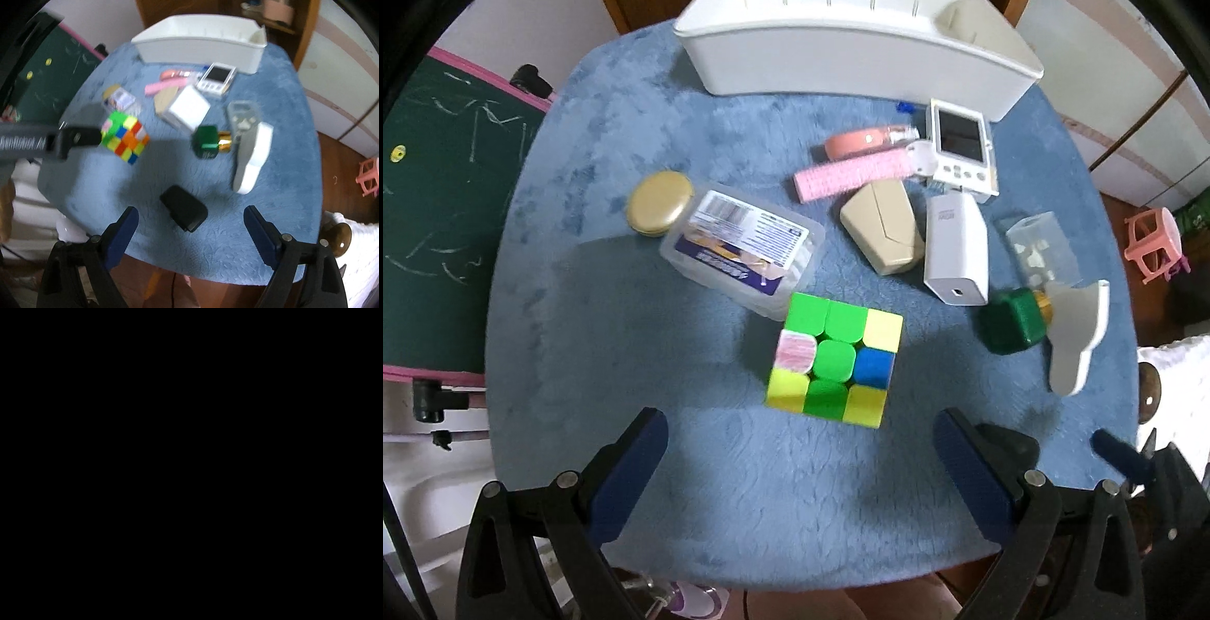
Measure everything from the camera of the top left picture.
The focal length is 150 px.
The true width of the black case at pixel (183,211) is 3.6 centimeters.
